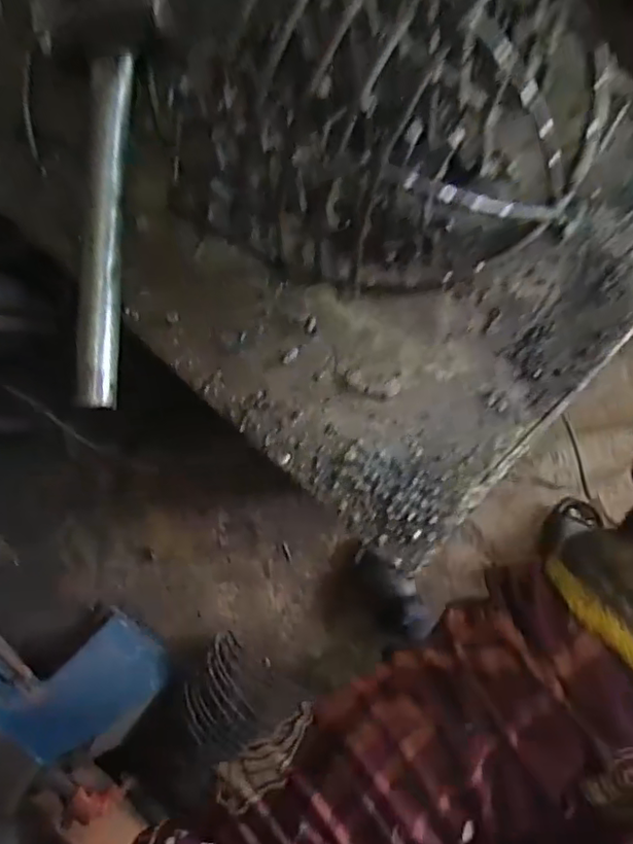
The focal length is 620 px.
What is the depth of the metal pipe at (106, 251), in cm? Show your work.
Edges: (112, 55), (94, 409)
Real size ≈ 20.5 cm
Apparent size = √((112 − 94)² + (409 − 55)²) = 354 px
Depth = focal length × real size ÷ apparent size = 620 × 20.5 ÷ 354 = 35.9 cm
